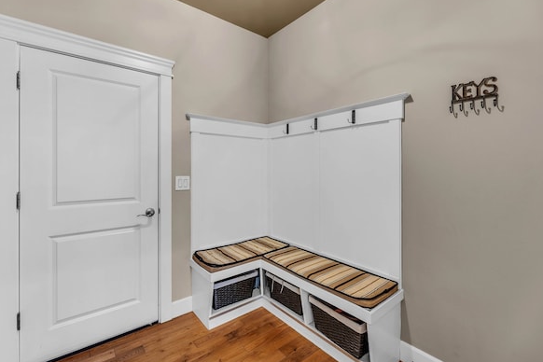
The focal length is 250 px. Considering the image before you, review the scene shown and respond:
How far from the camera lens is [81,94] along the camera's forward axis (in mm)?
1702

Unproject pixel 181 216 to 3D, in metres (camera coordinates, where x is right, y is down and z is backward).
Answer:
(-0.78, 0.31, -2.19)

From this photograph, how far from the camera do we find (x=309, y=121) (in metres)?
2.28

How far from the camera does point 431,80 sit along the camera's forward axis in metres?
1.55

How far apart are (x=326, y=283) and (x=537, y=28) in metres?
1.74

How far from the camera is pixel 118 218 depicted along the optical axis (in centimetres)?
187

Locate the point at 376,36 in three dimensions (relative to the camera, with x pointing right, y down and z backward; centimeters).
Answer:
(76, -104, -181)

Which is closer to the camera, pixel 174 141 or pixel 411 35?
pixel 411 35

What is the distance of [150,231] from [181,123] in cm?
93

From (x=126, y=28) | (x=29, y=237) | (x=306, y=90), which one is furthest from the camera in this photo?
(x=306, y=90)

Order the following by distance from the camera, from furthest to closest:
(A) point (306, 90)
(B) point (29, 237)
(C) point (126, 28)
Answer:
(A) point (306, 90)
(C) point (126, 28)
(B) point (29, 237)

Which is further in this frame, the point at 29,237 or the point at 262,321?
the point at 262,321

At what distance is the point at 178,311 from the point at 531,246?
2371 mm

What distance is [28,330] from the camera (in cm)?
158

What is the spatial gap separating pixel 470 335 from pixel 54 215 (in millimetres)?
2627

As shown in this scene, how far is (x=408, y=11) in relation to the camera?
1.64m

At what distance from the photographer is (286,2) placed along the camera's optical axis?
2.18 m

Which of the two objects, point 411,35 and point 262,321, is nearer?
point 411,35

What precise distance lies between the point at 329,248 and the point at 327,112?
1.14m

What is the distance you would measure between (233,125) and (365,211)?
1438 millimetres

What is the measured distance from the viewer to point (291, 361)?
167 cm

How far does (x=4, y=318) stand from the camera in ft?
4.95

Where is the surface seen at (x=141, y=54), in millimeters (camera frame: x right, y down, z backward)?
(-1003, -975, -1898)
